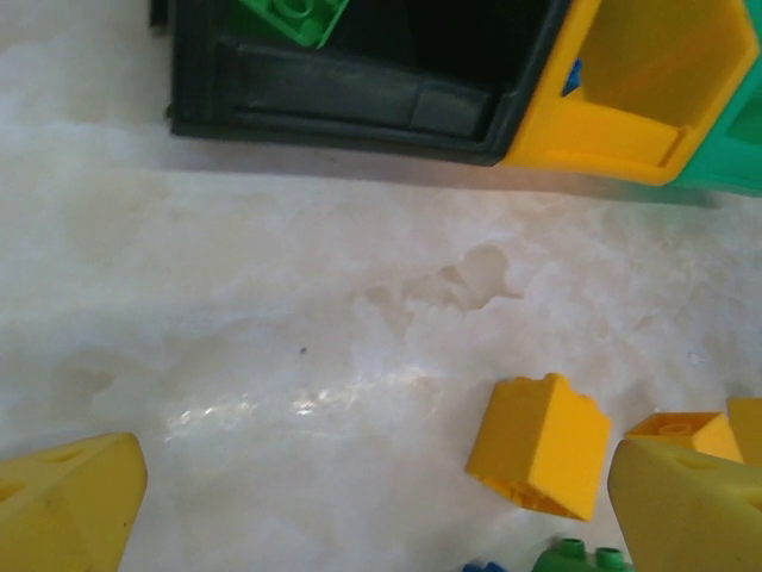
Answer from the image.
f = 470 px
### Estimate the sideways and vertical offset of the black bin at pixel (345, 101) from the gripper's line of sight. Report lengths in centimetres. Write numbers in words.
Left by one centimetre and up by six centimetres

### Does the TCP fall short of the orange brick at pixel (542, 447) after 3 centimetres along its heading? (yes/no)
Yes

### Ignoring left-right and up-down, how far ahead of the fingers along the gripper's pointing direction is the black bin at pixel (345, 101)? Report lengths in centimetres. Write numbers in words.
Eight centimetres

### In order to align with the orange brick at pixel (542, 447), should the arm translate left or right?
Right

